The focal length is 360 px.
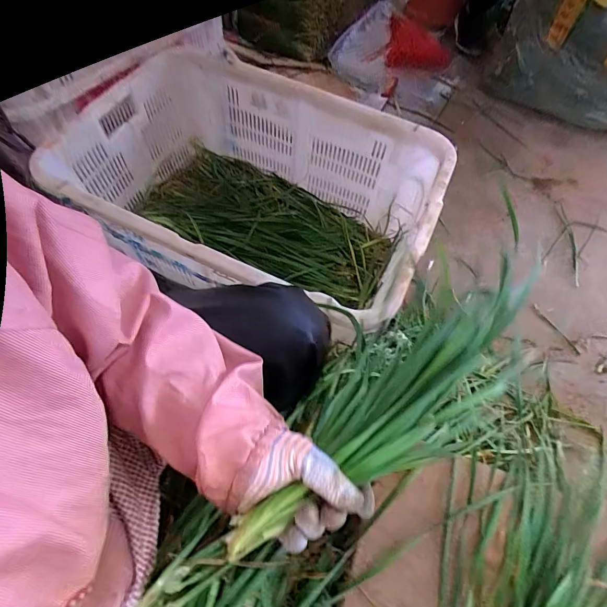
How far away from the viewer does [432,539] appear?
0.397m

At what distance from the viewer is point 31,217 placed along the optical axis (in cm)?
21.2

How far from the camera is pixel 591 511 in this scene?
1.399 feet

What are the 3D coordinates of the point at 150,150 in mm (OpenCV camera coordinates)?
(-374, -376, 890)

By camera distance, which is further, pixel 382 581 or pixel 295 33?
pixel 295 33

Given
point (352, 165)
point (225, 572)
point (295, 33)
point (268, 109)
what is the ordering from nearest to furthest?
point (225, 572), point (268, 109), point (352, 165), point (295, 33)

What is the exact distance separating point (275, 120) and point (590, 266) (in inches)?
39.50

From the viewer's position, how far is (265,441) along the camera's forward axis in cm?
29.9

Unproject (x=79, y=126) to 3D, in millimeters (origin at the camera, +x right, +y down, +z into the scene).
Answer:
(-453, -358, 734)

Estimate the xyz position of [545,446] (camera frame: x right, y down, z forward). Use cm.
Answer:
(30.6, 18.1, 46.0)

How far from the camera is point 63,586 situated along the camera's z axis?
24.6 centimetres

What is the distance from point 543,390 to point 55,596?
0.959 metres

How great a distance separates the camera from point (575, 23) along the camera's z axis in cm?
119.5

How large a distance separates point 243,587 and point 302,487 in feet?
0.573

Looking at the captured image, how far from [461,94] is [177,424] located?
1.632 m

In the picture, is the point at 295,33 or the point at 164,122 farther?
the point at 295,33

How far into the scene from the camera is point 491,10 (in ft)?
6.644

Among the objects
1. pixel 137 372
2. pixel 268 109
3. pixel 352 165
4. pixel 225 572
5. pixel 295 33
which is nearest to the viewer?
pixel 137 372

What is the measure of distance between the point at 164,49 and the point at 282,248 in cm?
50.7

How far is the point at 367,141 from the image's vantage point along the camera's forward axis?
810mm

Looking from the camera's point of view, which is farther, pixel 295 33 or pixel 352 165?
pixel 295 33

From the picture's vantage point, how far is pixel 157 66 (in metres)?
0.820

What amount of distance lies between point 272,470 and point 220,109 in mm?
843
